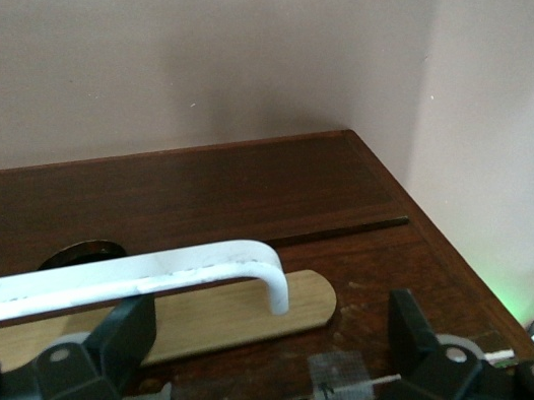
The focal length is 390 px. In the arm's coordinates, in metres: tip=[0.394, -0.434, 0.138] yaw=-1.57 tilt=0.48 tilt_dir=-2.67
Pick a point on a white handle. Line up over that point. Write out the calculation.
White handle: at (26, 293)
Where the gripper would land: (234, 147)
Error right in the image ≈ -0.078 m
Error up in the image ≈ 0.041 m (measured parallel to the ground, though from here the point appears below the landing spot)
Image right, in the arm's axes = (cos(yaw), sin(yaw)) = (cos(-1.57), sin(-1.57)) = (0.001, -1.000)
Image up, in the arm's axes = (-sin(yaw), cos(yaw)) = (1.000, 0.001)
Move = error right × image right + error up × image up = -0.078 × (0.001, -1.000) + 0.041 × (1.000, 0.001) = (0.041, 0.078) m
Goal = tip + move = (0.394, -0.434) + (0.041, 0.078) = (0.435, -0.356) m
Distance to move = √(0.041² + 0.078²) = 0.088 m
Already lined up (within 0.02 m)? 0.088 ≥ 0.02, so no
